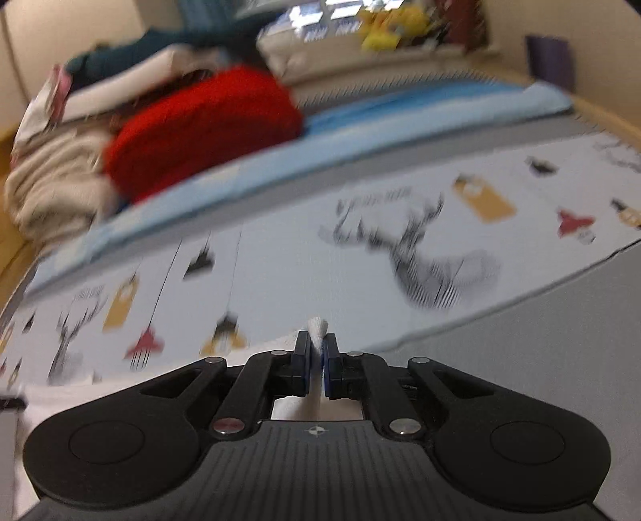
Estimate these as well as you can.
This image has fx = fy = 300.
* **distance from camera to the point at <342, 157>:** 590 mm
* **the point at <502, 384> camera range:** 210 mm
* **depth reading for the point at <307, 435>:** 55 mm
* **measured depth of the point at <554, 176>:** 383 mm
* **farther from viewpoint the point at <553, 348> vs the point at <82, 189>:** the point at <82, 189>
* **estimated 3D distance, the point at <502, 384> to the point at <553, 348>:** 68 mm
* **estimated 3D distance, the point at <307, 435> to the point at <129, 289>:** 552 mm
